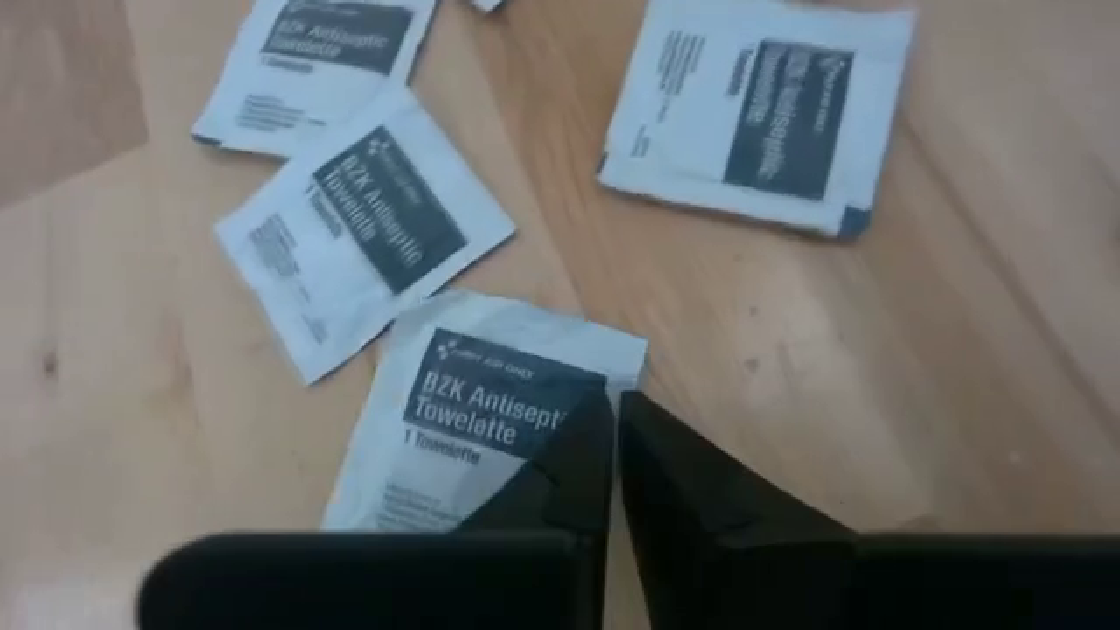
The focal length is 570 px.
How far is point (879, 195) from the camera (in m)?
0.113
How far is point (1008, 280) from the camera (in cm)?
10.6
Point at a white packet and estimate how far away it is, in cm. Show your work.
Position in the image: (375, 217)
Opposite edges: (261, 304), (457, 155)
Apparent size = √((457 - 261)² + (304 - 155)²) = 246 px
True size ≈ 5.7 cm
Depth = focal length · true size / apparent size = 570 · 5.7 / 246 = 13.2 cm
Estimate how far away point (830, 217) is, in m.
0.110
